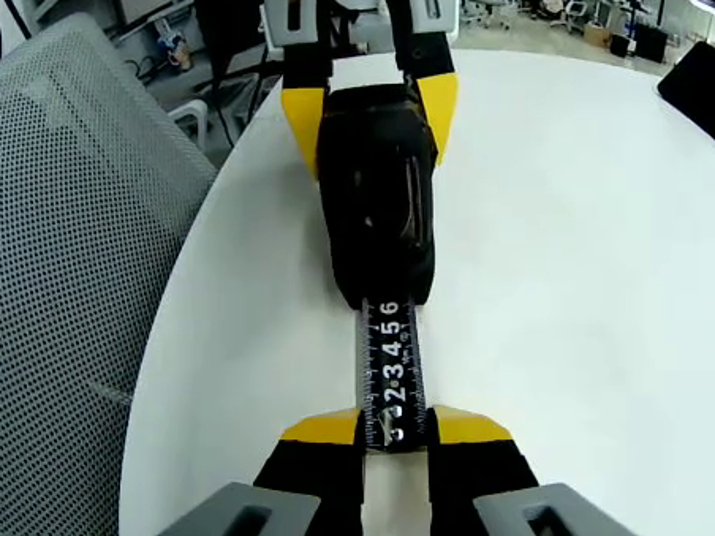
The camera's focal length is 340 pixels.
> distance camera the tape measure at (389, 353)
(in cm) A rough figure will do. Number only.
13
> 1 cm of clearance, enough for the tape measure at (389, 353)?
No
